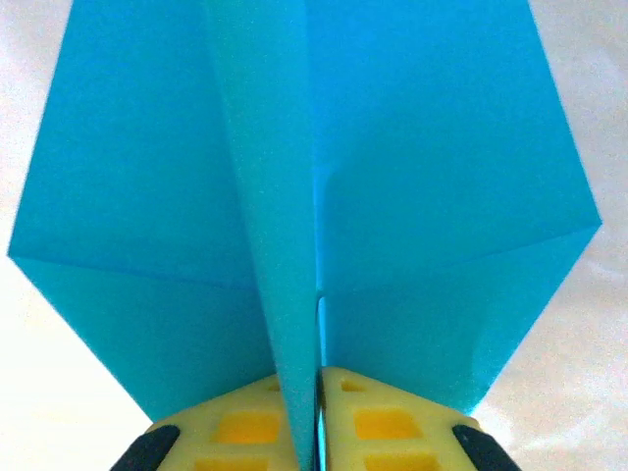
Prompt: Within 0.03 m, is the end effector aimed at the teal paper @ (178, 220)? Reply YES or NO.
Response: NO

Prompt: How far from the camera would you say the teal paper @ (178, 220) is?
Response: about 0.087 m

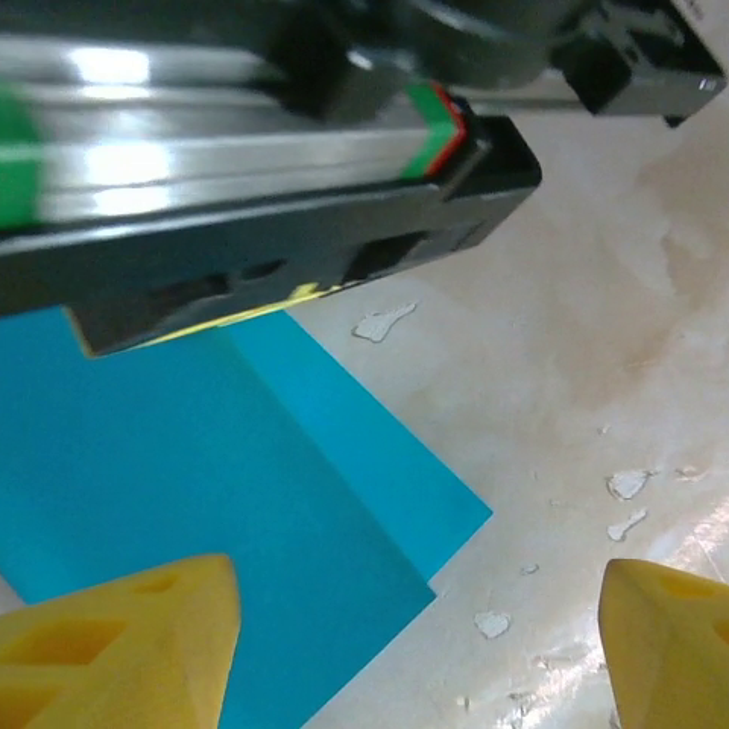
Prompt: How far from the camera would you say the small white fleck @ (492, 623) is?
Response: about 0.144 m

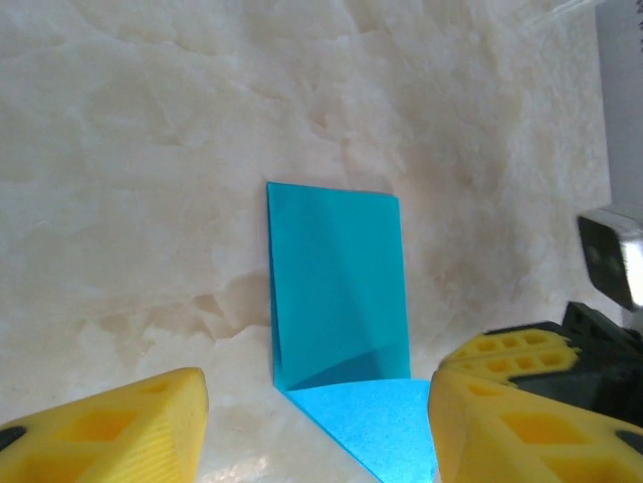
Prompt: How far from the camera would you say the paper @ (340, 327) is?
Response: about 0.214 m

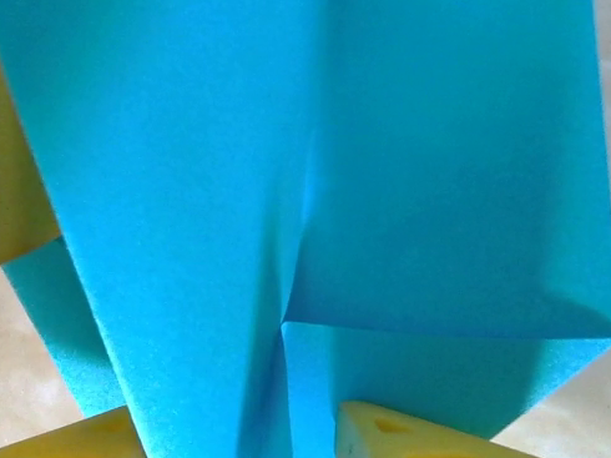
Prompt: How far from the camera would you say the teal paper @ (341, 134) is?
Response: about 0.089 m

